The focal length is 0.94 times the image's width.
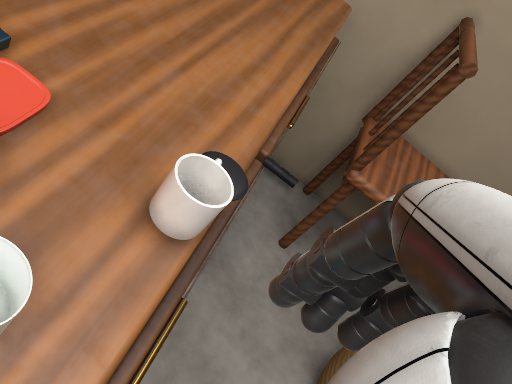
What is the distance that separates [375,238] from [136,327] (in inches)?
17.08

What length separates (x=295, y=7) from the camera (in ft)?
4.477

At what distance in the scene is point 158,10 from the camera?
0.960 meters

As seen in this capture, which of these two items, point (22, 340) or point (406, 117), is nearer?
point (22, 340)

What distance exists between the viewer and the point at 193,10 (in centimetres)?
103.7

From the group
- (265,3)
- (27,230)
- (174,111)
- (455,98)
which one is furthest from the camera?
(455,98)

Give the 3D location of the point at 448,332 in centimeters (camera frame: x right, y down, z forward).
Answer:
(3.9, 2.9, 9.8)

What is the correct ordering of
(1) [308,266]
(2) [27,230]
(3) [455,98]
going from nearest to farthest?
(1) [308,266] → (2) [27,230] → (3) [455,98]

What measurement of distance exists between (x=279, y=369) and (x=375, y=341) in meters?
1.554

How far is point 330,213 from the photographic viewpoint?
221.9 cm

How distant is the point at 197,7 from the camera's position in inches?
41.50

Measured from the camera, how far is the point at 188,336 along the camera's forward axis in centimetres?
145.3

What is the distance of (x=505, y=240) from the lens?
0.108 metres

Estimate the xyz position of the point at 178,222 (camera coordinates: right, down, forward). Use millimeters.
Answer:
(-100, 39, 623)

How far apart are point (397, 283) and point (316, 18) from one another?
129.8 centimetres

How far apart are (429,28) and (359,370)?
179.1 cm

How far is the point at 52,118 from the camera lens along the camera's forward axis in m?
0.657

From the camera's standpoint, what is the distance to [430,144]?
1.921m

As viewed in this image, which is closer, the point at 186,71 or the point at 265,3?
the point at 186,71

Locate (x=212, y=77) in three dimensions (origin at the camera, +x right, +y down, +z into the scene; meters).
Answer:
(-0.084, -0.220, 0.929)

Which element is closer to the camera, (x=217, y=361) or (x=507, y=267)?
(x=507, y=267)

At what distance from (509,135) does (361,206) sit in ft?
2.196

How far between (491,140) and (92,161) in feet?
5.346
